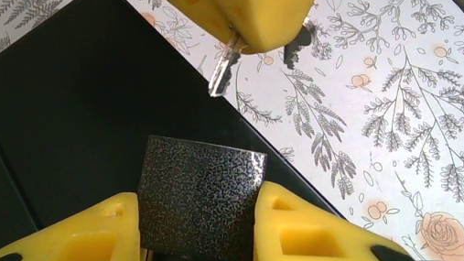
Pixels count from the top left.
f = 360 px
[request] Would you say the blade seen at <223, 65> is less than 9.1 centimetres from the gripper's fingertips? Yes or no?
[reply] Yes.
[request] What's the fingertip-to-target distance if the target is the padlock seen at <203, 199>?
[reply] Around 0.8 centimetres.
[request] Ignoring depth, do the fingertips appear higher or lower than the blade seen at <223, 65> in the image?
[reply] Lower.
